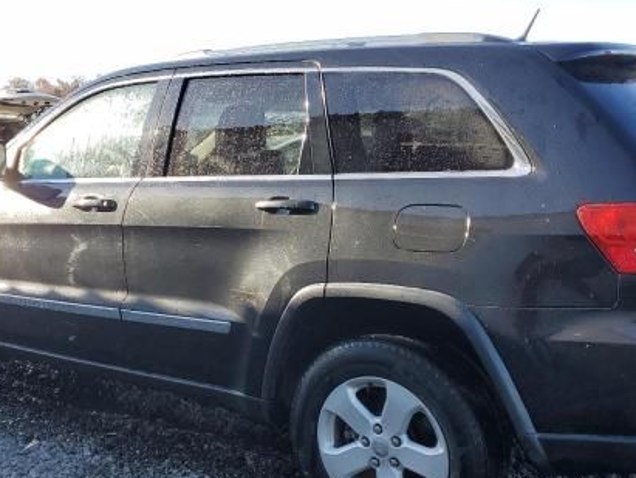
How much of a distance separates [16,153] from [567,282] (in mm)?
2912

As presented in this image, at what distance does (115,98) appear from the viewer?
158 inches

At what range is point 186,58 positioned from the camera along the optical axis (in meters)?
3.83

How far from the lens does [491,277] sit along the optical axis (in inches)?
108

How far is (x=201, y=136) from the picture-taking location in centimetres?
363

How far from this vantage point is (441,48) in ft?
9.94

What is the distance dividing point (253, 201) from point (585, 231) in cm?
129

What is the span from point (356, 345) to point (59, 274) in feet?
5.59

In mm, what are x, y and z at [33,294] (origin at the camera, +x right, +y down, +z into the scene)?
(-1414, 276, 4109)

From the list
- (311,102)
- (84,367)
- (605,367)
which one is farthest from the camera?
(84,367)

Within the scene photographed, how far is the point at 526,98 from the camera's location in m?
2.83

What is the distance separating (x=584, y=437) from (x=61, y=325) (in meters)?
2.50

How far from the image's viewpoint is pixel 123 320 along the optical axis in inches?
147

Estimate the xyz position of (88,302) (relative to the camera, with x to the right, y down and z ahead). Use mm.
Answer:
(-1072, 297, 3874)

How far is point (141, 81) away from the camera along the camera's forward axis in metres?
3.92

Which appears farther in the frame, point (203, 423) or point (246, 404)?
point (203, 423)

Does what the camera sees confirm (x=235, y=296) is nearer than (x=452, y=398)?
No

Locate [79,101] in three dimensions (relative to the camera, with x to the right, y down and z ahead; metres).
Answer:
(-1.17, -0.67, 4.12)

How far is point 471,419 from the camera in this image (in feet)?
9.25

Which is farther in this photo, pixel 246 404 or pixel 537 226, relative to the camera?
pixel 246 404

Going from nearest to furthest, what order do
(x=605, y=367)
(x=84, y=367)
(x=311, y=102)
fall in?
1. (x=605, y=367)
2. (x=311, y=102)
3. (x=84, y=367)

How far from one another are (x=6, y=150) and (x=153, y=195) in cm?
115

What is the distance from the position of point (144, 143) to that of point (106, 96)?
0.43 meters
